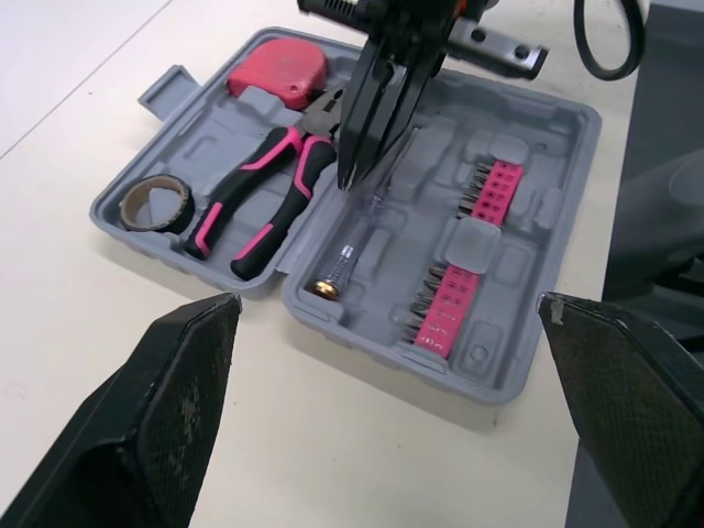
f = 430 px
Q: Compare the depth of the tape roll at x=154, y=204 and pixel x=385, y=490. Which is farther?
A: The farther one is the tape roll at x=154, y=204.
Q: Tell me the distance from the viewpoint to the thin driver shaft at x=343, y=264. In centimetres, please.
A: That's 22.2 centimetres.
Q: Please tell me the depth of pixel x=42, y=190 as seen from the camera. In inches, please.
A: The depth is 10.6 inches.
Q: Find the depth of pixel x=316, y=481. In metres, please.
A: About 0.183 metres.
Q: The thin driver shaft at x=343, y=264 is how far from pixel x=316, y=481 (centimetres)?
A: Somewhere around 10.0 centimetres.
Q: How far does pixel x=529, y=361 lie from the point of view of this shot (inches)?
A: Pixel x=529, y=361 sits about 7.5 inches away.
